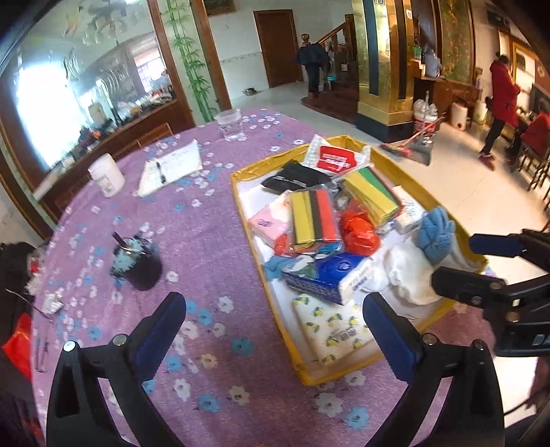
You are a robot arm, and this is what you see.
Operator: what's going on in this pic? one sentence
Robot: A robot or hand-held gripper is over a table with a floral cloth, facing a tray full of mixed small items, with a person in red in the room behind.
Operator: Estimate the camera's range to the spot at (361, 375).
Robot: 6.0 inches
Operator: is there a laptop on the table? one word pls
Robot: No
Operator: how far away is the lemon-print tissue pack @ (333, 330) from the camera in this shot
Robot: 6.5 inches
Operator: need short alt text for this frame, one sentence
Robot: A yellow-rimmed tray of assorted packets and cloths on a purple floral tablecloth, with black gripper fingers in the foreground.
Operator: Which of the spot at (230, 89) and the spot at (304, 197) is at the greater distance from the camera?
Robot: the spot at (230, 89)
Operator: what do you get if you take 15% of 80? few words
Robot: It's 12
